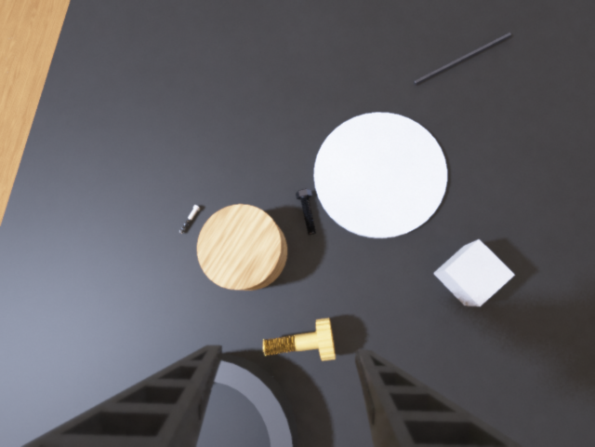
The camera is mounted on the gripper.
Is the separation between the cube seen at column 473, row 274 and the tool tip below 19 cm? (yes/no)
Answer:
yes
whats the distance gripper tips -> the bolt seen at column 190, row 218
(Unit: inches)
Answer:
6.2 in
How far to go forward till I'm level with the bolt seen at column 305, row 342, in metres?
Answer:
0.088 m
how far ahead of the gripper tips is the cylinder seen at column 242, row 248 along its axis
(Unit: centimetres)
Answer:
10.3 cm
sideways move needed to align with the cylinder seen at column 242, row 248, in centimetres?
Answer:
3.0 cm to the left
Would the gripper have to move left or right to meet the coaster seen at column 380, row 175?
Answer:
right
